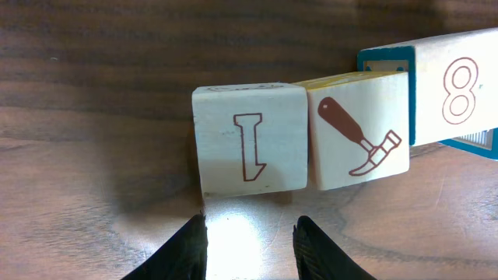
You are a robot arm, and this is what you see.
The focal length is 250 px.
Would the tool's pointing direction hit within 2 in of the white block seen at <450, 61>? Write 1 for yes and 0 for no.
0

